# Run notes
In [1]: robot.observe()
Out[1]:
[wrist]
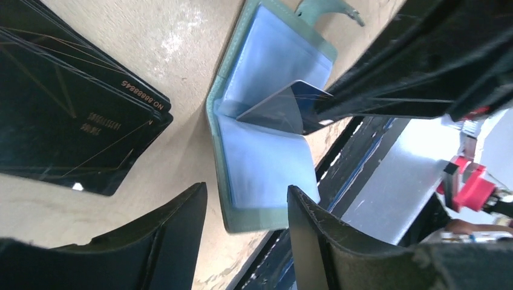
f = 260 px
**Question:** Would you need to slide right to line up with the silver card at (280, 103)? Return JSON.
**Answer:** {"estimate": true}

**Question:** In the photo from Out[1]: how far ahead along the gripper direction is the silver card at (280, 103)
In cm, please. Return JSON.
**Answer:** {"estimate_cm": 4.8}

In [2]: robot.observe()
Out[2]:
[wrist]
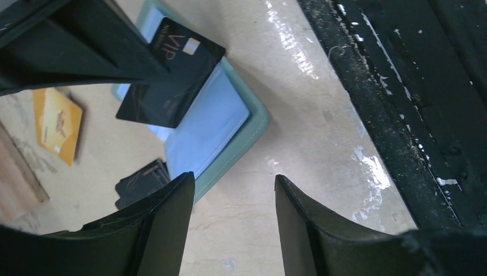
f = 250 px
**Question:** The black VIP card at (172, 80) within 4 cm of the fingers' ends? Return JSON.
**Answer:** {"estimate": false}

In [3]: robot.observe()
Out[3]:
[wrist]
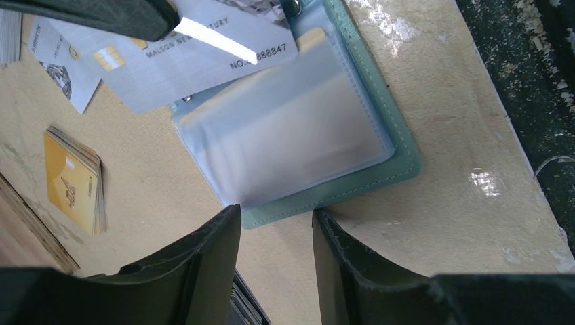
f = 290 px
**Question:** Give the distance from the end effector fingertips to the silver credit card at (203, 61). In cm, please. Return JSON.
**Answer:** {"estimate_cm": 7.8}

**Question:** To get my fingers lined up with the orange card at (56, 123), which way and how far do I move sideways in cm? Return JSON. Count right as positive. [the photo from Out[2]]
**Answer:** {"right_cm": -21.5}

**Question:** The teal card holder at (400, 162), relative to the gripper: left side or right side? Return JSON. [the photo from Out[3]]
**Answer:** {"estimate": "right"}

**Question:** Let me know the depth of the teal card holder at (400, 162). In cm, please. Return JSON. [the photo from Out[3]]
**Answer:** {"estimate_cm": 11.9}

